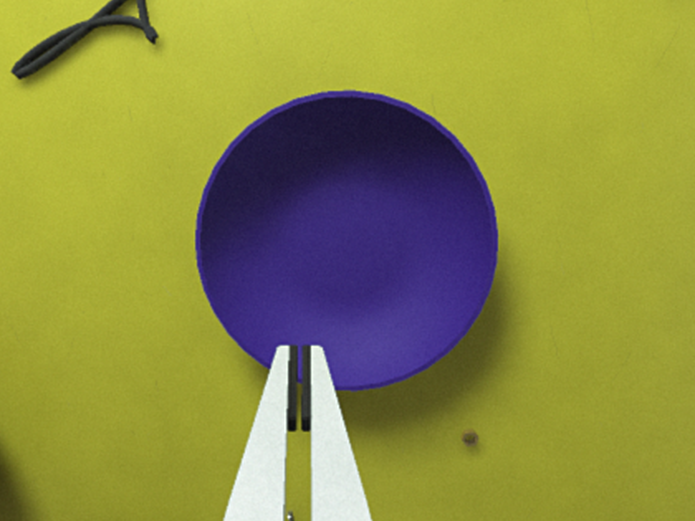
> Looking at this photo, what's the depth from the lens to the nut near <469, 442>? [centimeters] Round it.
33 cm
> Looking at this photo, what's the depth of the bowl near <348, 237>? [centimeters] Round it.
31 cm
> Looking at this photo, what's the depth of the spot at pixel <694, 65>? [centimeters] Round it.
29 cm
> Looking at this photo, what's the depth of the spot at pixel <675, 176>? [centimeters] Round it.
30 cm
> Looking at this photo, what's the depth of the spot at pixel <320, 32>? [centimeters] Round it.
30 cm
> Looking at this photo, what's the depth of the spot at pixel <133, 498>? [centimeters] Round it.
36 cm
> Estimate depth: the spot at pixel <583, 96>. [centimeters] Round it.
30 cm
